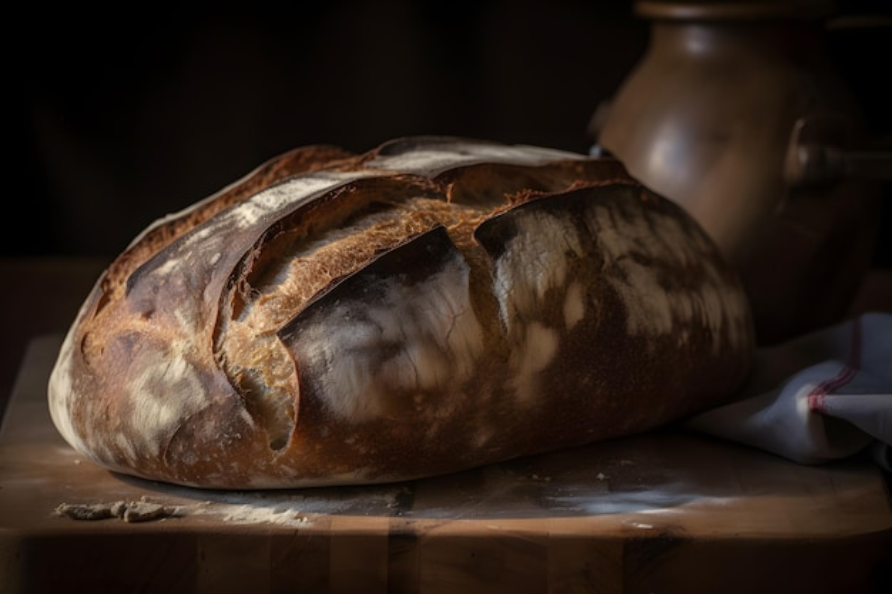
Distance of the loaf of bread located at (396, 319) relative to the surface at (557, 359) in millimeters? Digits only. 76
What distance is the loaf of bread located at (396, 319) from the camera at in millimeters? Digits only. 813
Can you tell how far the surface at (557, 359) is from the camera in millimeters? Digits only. 848
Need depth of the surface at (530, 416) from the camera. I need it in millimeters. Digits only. 844
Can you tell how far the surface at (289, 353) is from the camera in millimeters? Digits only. 808
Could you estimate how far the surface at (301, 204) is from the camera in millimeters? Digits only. 846
